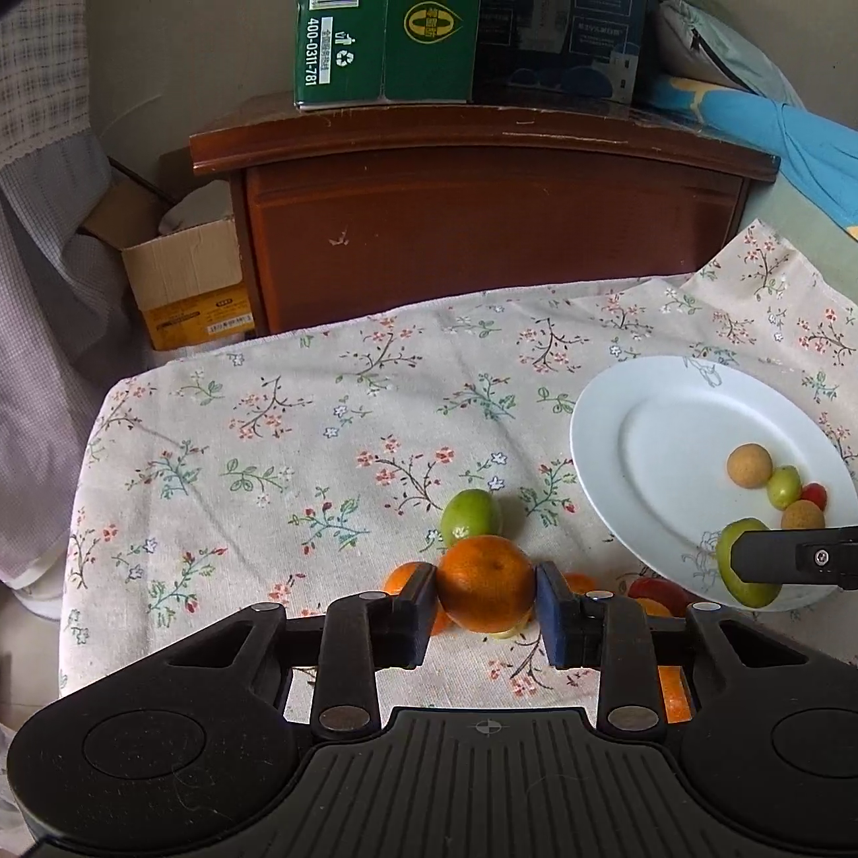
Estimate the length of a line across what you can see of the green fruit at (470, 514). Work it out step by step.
Actual span ≈ 2.9 cm
Edges: (439, 524), (498, 507)
Apparent span = sqrt((498 - 439)^2 + (524 - 507)^2) = 61 px
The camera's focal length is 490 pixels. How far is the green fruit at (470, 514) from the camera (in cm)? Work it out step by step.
Depth = focal length * actual span / apparent span = 490 * 2.9 / 61 = 23.3 cm
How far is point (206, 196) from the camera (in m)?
0.49
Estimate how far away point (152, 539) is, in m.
0.22
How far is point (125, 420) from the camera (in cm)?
26.8
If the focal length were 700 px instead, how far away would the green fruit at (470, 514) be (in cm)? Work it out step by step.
Depth = focal length * actual span / apparent span = 700 * 2.9 / 61 = 33.3 cm
